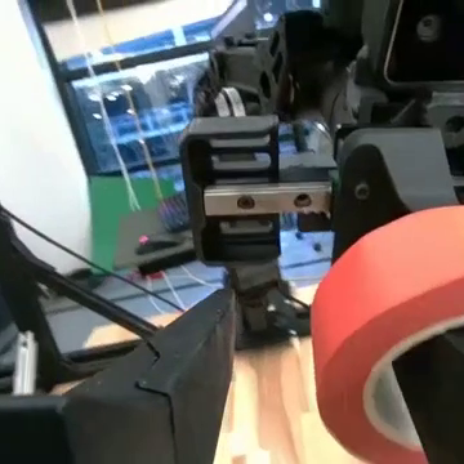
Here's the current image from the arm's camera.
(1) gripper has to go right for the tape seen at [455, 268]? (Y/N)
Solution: Y
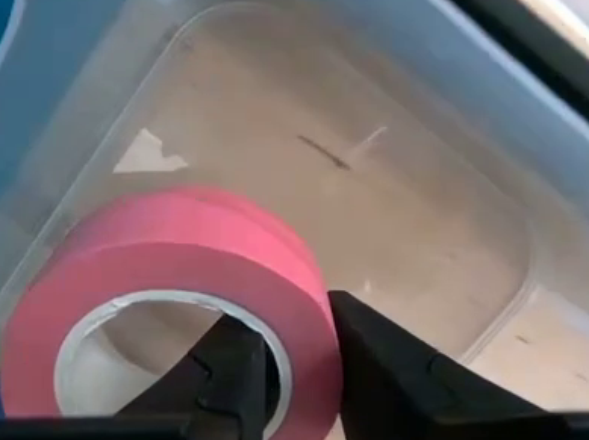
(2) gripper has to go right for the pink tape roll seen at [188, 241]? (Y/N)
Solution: N
